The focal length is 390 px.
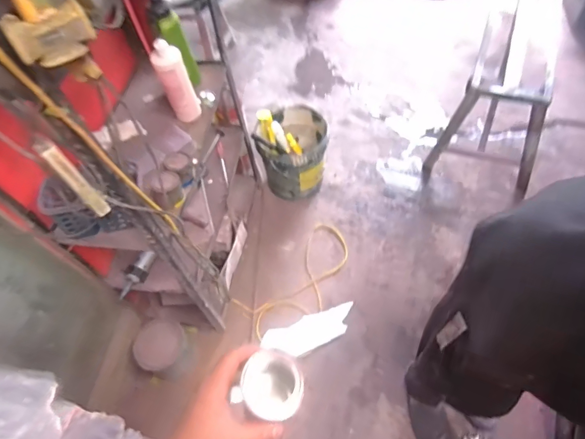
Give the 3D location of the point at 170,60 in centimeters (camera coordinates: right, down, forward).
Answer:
(-31.8, -41.6, 100.0)

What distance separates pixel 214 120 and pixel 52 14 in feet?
3.433

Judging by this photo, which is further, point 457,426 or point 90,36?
point 457,426

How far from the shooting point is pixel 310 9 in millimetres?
2380

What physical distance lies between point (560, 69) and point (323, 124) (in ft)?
5.173

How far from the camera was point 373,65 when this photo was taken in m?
2.168

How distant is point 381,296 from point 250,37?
5.393ft

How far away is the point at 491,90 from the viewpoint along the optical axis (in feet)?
4.405

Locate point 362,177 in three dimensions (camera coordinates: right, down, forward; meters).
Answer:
(0.311, -0.190, 1.730)

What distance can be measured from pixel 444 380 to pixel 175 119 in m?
1.001

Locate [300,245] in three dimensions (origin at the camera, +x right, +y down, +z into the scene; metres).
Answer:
(0.034, 0.106, 1.620)

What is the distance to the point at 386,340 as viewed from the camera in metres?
1.416

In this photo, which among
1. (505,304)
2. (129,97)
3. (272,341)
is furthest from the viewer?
(272,341)

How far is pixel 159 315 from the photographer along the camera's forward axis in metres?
1.376

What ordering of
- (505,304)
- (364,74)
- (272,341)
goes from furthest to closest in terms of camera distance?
(364,74) > (272,341) > (505,304)

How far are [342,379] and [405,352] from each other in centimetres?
24.3

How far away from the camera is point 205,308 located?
125.0 centimetres

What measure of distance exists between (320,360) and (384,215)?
64.2cm

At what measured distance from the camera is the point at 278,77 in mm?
2150

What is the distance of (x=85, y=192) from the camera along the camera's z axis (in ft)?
1.954

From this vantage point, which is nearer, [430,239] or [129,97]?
[129,97]

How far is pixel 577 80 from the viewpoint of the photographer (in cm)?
214.7

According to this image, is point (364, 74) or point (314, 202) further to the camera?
point (364, 74)
